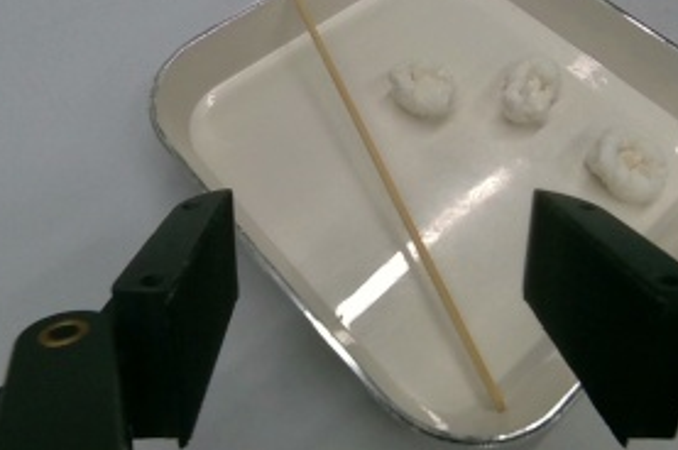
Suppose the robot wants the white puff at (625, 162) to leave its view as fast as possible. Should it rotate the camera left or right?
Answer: left
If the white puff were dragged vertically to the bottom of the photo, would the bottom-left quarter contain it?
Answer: no
